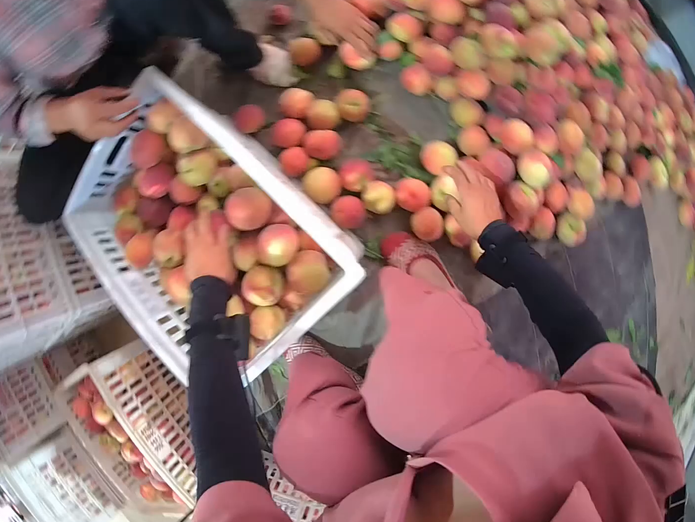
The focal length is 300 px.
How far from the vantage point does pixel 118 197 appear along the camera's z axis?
0.488m

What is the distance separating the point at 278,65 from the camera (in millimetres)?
584

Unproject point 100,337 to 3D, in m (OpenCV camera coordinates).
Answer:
(-0.838, 0.259, 0.763)

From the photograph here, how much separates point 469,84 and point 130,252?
0.765 m

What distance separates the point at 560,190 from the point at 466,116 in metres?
0.259

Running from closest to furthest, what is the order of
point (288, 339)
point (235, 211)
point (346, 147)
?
point (288, 339), point (235, 211), point (346, 147)

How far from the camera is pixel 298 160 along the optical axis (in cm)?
60.2

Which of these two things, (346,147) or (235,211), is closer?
(235,211)

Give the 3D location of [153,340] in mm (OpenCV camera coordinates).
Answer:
(-322, 132, 420)

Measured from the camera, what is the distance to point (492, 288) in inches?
24.79

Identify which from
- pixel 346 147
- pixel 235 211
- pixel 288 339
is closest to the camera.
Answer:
pixel 288 339

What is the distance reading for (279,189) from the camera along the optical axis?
1.299ft

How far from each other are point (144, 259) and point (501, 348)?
32.67 inches

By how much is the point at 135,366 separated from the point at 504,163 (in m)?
0.961

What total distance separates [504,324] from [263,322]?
53.5 cm

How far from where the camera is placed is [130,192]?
49.3 centimetres

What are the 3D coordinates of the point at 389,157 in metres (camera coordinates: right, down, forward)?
(0.095, -0.224, 0.629)

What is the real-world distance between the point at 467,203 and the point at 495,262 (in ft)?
0.339

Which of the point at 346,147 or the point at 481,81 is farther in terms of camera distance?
the point at 346,147

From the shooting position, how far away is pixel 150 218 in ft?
1.686

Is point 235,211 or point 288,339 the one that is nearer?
point 288,339

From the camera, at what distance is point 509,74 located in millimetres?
465

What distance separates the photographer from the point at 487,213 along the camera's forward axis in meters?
0.428
